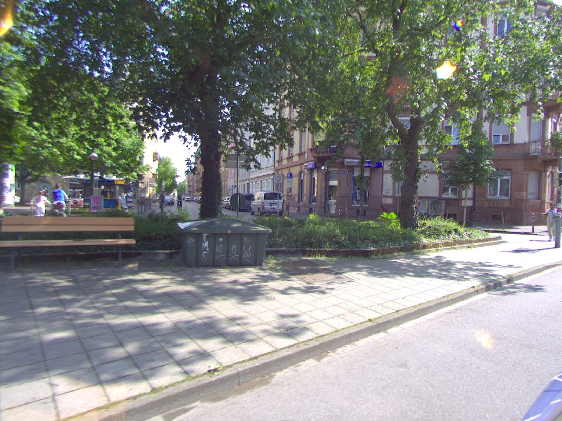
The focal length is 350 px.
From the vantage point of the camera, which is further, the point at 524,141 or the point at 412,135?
the point at 524,141

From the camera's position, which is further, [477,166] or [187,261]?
[477,166]

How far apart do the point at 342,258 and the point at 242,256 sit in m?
2.43

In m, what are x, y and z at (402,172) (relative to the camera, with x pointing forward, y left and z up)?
(11.52, -4.04, 1.23)

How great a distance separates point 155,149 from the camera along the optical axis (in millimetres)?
75262

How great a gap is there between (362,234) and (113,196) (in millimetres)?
24111

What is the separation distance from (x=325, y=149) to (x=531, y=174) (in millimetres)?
14494

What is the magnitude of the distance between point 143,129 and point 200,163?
86.1 inches

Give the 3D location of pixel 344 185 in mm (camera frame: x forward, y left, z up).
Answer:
(26219, -4802, 1790)

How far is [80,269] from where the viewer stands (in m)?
6.01

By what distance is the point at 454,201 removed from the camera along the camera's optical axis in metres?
25.5

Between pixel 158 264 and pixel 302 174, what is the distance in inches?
1047

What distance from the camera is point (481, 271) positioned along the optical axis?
7.62 metres

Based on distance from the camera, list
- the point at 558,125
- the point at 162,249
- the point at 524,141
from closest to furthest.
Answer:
the point at 162,249 → the point at 524,141 → the point at 558,125

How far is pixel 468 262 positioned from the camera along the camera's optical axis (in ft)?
27.9

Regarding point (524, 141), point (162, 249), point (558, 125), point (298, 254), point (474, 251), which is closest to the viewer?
point (162, 249)

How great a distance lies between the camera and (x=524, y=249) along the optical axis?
39.1 ft

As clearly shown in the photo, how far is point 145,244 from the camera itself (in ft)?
24.2

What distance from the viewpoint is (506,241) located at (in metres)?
13.5

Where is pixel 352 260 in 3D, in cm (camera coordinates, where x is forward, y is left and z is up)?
(797, -163, -109)

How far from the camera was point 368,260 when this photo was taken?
7946mm

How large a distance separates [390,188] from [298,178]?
9.42 m

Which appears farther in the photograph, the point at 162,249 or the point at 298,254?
the point at 298,254
